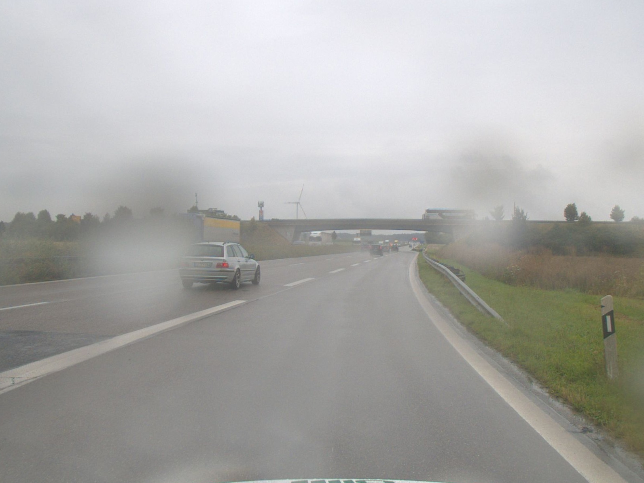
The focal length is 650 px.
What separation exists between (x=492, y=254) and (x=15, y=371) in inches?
1308

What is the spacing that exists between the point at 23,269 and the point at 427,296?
13.0m

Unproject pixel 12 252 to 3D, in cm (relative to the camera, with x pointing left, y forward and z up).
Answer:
(1079, 2259, -37)

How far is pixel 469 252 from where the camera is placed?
55.1m

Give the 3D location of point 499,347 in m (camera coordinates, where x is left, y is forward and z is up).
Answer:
(-2.76, 10.25, -1.58)

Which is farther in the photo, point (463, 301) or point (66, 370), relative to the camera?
point (463, 301)

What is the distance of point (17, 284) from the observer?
20.1m

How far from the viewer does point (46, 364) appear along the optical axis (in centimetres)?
750

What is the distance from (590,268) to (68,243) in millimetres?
21055

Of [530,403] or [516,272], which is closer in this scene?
[530,403]

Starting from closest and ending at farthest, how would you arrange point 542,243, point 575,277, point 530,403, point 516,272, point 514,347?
point 530,403 < point 514,347 < point 575,277 < point 516,272 < point 542,243

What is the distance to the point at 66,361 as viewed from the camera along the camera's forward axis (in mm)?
7771

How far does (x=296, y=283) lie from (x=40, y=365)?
53.0ft

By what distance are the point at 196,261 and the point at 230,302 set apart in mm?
3079

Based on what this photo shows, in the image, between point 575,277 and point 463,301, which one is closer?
point 463,301

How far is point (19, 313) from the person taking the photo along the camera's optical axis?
39.8ft

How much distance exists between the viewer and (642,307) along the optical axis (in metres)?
17.8

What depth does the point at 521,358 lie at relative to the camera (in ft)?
29.7

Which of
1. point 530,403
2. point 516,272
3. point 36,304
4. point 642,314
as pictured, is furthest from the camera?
point 516,272

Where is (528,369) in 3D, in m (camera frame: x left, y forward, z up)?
(-2.62, 8.35, -1.55)

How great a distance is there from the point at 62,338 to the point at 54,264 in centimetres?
1442

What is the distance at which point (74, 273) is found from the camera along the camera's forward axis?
23.8 m

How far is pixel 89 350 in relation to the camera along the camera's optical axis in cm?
853
